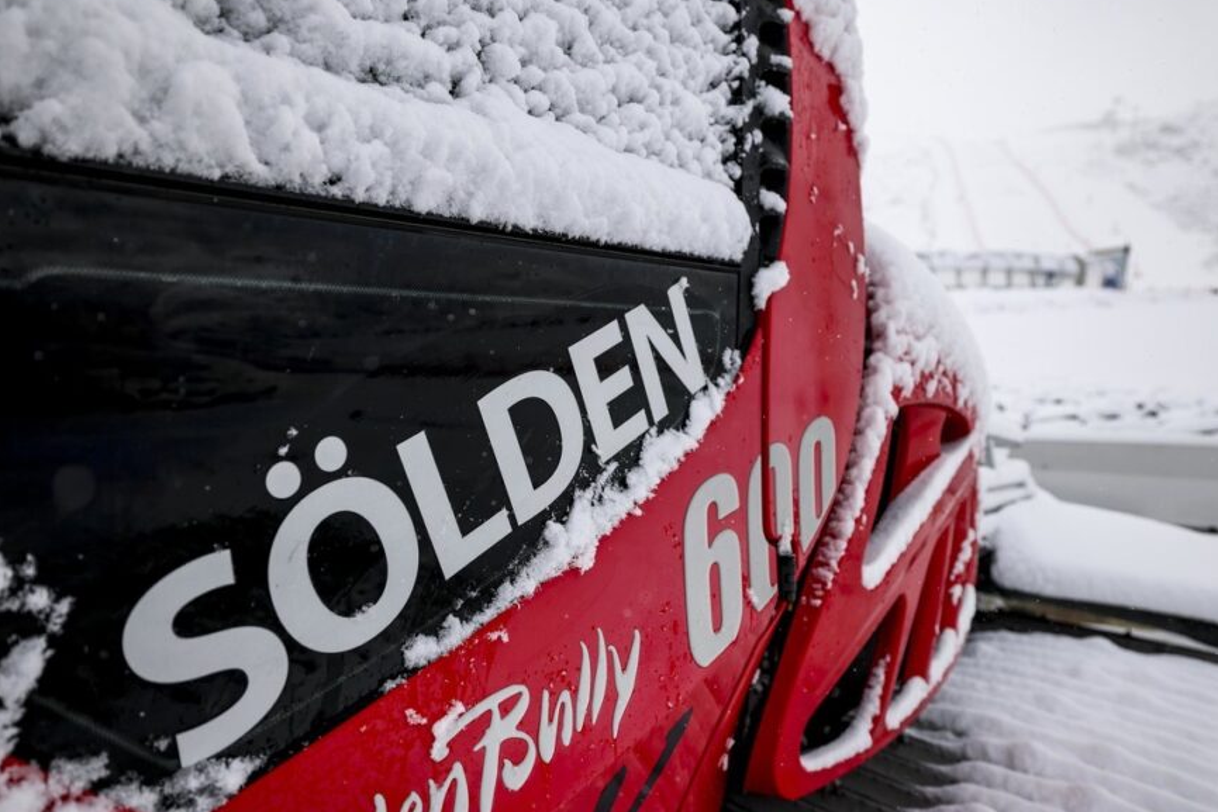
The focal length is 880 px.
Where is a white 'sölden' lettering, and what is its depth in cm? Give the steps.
Location: (397, 528)
Edge pixels: (148, 680), (693, 334)
Size in pixels = sqrt((693 - 148)**2 + (680 - 334)**2) = 646 px
Real size ~ 65.0 cm
Distance = focal length * real size / size in pixels = 880 * 65.0 / 646 = 88.5 cm
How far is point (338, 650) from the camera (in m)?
0.872
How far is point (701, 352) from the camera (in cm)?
120.1
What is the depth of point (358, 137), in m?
0.851
